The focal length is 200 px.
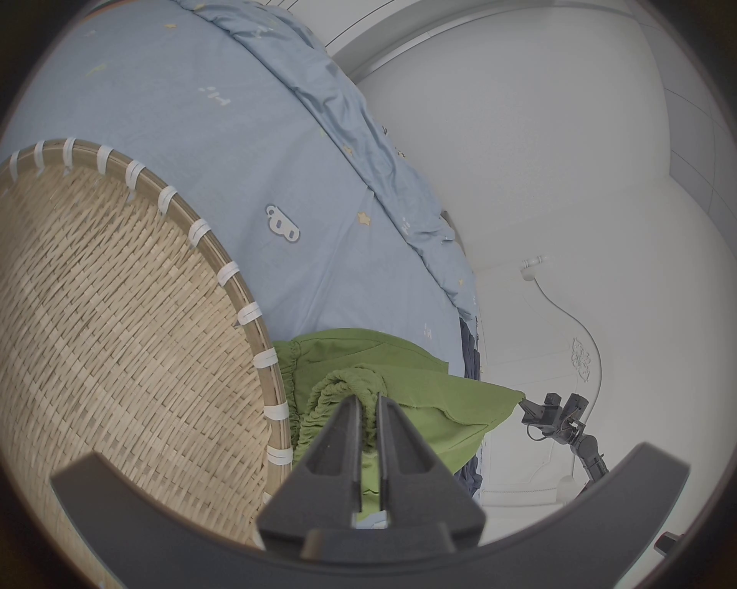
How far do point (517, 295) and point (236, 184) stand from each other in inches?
55.71

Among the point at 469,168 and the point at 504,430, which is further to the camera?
the point at 469,168

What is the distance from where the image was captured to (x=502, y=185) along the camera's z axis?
1.222m

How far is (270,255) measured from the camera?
0.624 feet

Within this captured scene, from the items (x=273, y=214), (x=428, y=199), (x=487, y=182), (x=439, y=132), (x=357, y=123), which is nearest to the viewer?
(x=273, y=214)

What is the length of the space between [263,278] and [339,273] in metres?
0.112

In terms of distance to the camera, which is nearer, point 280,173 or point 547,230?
point 280,173

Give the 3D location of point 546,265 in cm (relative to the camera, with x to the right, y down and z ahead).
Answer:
(117.4, -19.6, 103.2)

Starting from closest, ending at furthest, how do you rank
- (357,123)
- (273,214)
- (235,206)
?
(235,206), (273,214), (357,123)

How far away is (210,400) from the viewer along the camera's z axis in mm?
110

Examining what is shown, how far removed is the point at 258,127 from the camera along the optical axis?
0.676 ft

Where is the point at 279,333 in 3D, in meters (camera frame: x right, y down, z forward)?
(-0.083, 0.036, 0.176)

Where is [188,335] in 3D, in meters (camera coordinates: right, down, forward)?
(-0.128, 0.029, 0.110)

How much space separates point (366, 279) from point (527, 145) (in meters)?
1.617

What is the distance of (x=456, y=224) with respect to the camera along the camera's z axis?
62.62 inches

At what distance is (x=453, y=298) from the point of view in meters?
0.744

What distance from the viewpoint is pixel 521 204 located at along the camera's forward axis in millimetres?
1291

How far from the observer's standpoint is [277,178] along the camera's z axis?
0.220 metres

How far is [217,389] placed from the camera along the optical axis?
11.4 cm

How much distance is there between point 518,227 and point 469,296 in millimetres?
1117

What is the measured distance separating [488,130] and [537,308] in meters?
1.187

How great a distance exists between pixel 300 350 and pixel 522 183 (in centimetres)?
181.8

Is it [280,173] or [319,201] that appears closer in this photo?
[280,173]
